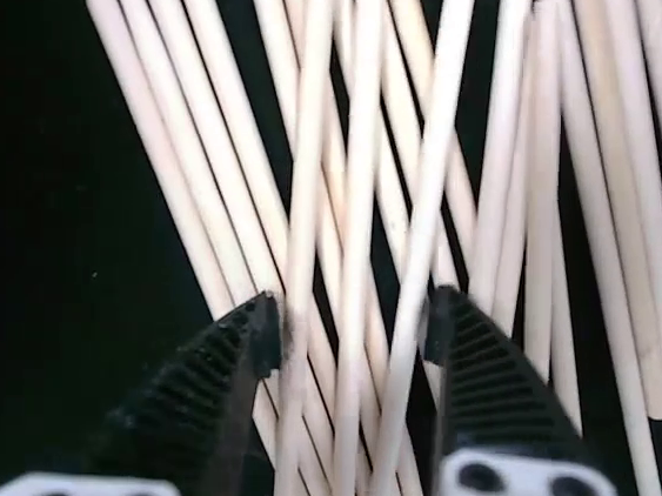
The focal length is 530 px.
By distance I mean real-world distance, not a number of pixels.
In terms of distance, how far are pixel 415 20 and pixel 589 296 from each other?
0.259ft

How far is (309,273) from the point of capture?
0.125 m

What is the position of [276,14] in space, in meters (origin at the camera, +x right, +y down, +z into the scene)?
(-0.011, -0.047, 0.107)

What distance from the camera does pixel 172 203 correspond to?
4.61 inches

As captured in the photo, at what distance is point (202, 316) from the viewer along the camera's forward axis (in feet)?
0.414

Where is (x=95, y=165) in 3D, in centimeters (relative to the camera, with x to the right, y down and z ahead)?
(-5.1, -1.8, 11.4)

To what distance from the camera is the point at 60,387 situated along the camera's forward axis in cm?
12.9

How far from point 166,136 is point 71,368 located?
0.061 m

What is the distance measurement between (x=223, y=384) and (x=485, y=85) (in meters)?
0.083

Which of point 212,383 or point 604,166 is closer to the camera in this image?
point 212,383

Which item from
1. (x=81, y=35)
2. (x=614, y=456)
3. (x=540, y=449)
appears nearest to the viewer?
(x=540, y=449)

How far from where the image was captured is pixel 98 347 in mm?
126

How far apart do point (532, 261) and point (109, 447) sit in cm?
9.9

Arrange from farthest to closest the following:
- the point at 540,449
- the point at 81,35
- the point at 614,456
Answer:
the point at 614,456
the point at 81,35
the point at 540,449

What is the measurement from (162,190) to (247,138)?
2.2 centimetres

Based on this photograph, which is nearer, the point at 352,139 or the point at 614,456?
the point at 352,139

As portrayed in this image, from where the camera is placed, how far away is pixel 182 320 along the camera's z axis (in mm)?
126

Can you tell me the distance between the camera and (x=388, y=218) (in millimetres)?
123

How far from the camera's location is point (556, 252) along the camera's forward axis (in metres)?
0.128

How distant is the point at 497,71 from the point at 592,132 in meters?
0.026

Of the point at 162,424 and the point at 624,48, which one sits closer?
the point at 162,424

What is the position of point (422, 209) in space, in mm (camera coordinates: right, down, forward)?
(21, -9, 121)

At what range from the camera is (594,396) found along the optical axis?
0.143 metres
